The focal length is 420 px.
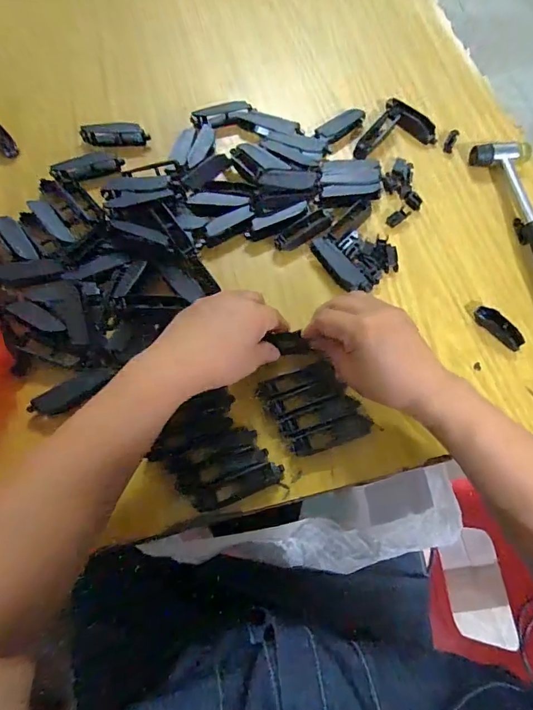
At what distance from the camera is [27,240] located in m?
0.420

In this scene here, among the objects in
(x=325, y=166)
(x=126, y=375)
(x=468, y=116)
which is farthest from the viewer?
(x=468, y=116)

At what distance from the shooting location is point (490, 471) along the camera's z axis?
0.295 m

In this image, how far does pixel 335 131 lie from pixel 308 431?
35.3 cm

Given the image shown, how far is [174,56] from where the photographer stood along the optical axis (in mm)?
550

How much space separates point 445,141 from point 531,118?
1733mm

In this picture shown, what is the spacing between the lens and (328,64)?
1.812 feet

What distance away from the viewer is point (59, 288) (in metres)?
0.396

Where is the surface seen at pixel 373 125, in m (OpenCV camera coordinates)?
(0.127, -0.274, 0.507)

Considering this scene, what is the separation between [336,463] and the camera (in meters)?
0.364

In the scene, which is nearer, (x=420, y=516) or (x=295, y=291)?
(x=295, y=291)

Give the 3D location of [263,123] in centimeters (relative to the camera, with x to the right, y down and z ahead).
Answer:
(-0.4, -26.8, 49.2)

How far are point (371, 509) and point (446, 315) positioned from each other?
0.950ft

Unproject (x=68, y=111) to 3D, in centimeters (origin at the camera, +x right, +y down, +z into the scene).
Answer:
(-23.5, -29.0, 50.6)

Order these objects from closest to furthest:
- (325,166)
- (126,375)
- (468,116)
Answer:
(126,375) → (325,166) → (468,116)

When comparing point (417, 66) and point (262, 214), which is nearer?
point (262, 214)

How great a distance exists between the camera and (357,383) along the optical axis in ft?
1.088

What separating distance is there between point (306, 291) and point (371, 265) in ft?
0.232

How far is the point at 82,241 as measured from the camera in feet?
1.373

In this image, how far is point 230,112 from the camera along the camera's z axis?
19.55 inches

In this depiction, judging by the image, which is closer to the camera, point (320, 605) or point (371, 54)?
point (320, 605)

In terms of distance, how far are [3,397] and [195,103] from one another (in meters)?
0.398

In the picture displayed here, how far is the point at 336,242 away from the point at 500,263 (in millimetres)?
175
